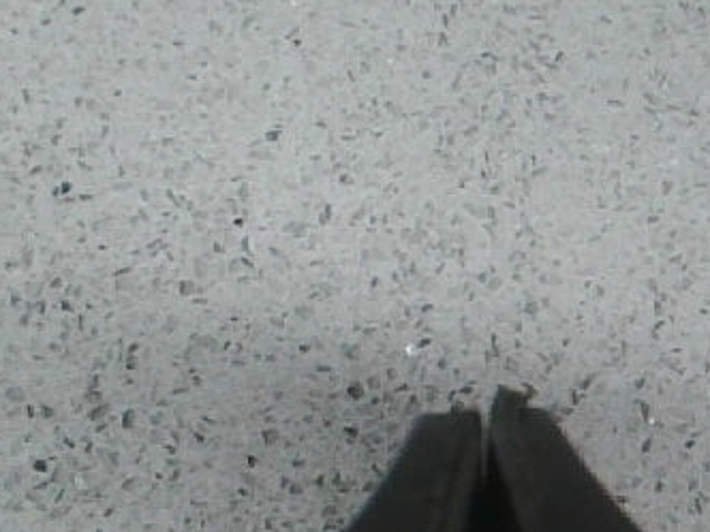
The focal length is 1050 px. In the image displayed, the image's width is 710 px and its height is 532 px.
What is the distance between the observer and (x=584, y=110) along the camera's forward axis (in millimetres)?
217

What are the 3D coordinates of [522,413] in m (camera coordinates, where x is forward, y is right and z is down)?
(0.114, 0.018, 0.016)

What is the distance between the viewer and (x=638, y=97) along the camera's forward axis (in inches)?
8.57

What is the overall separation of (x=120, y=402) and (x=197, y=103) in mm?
61

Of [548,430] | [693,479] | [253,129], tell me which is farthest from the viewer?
[253,129]

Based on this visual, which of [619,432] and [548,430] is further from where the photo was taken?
[619,432]

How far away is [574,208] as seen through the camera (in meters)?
0.210

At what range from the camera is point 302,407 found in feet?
0.649

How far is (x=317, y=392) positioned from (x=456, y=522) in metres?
0.107

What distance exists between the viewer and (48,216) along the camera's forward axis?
0.209 meters

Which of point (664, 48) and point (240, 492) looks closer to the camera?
point (240, 492)

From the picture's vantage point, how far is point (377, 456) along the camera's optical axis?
0.195 m

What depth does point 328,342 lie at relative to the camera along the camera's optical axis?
0.202 meters

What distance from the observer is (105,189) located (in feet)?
0.693

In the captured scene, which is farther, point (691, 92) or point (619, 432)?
point (691, 92)

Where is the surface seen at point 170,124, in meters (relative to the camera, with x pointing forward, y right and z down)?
(0.215, -0.037, -0.028)

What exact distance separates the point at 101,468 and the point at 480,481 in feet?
0.344

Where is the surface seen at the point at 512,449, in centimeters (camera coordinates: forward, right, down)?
(10.6, 1.6, 1.9)

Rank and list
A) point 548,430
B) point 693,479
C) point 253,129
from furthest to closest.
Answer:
point 253,129, point 693,479, point 548,430

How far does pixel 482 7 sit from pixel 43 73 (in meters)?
0.091

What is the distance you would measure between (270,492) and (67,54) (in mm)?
98

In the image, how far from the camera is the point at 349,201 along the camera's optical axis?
0.210m

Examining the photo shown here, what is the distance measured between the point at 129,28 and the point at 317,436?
93 mm
